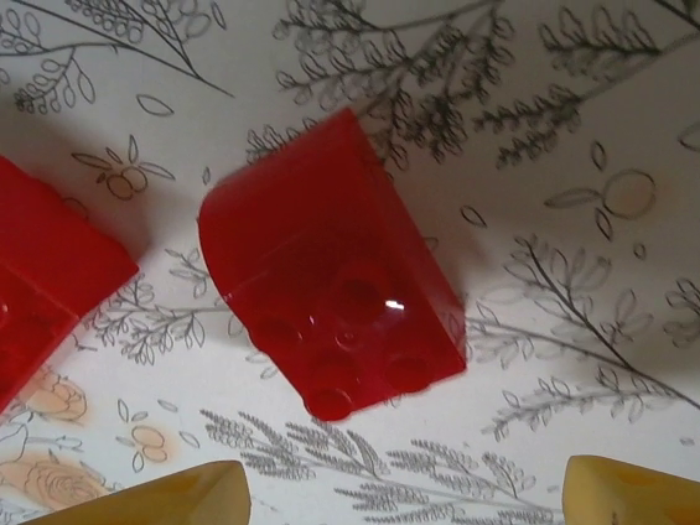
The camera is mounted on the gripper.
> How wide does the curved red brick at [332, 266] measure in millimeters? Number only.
35
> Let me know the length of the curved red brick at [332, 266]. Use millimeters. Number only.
49
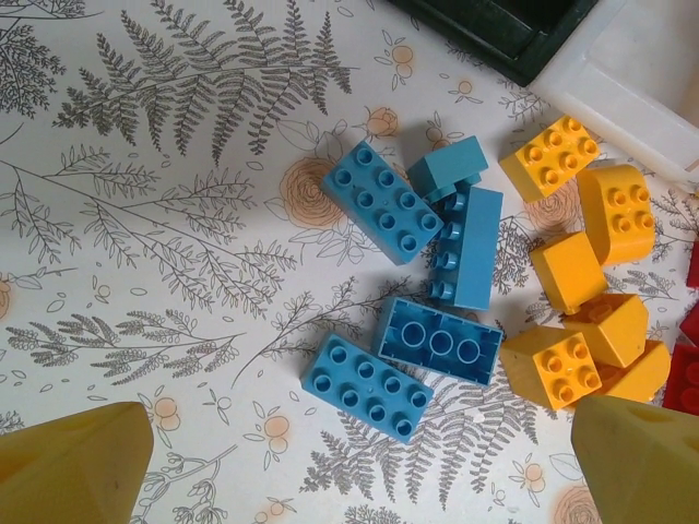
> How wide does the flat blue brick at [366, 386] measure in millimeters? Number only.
32
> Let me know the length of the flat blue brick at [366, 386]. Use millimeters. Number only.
63
